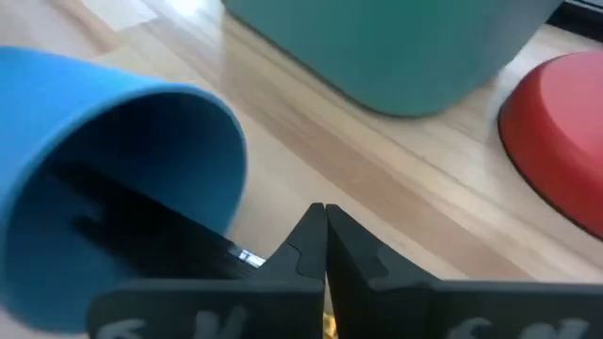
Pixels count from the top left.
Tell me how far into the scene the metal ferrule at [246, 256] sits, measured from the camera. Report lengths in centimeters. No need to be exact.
~11 centimeters
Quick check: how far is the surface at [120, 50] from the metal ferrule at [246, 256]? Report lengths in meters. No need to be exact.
~0.22 meters
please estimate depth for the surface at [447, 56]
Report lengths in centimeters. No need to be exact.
~15 centimeters
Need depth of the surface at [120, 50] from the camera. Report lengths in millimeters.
~238 millimeters
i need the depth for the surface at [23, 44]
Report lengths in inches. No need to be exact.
~9 inches
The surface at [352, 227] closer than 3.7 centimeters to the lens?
No
